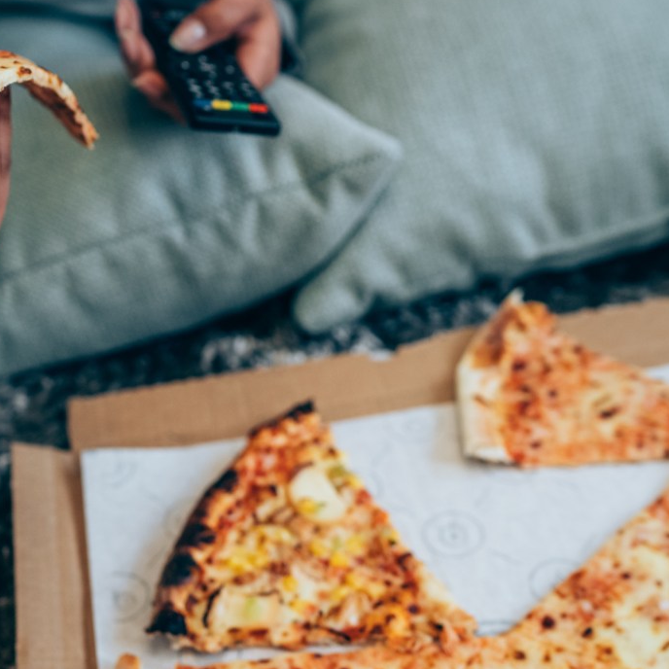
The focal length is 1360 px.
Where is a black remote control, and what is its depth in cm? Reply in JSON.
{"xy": [207, 81], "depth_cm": 82.5}
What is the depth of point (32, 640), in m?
0.76
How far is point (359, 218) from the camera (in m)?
0.91
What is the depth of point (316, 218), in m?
0.89
